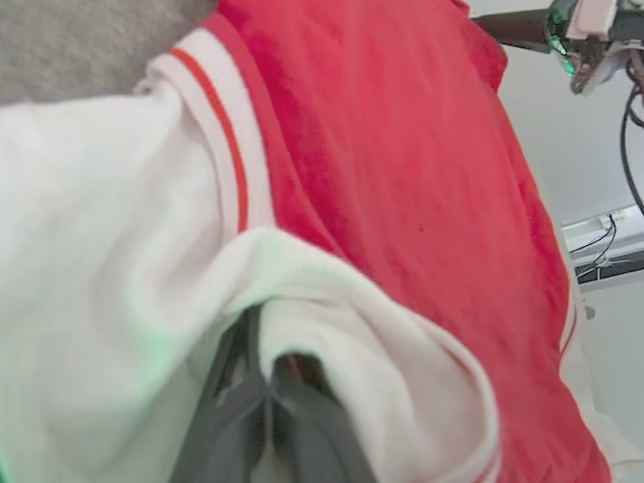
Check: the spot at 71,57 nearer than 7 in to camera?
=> Yes
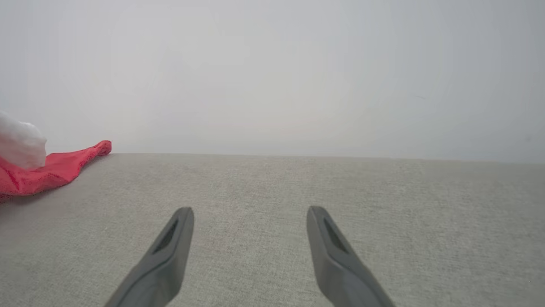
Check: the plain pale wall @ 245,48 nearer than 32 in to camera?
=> Yes
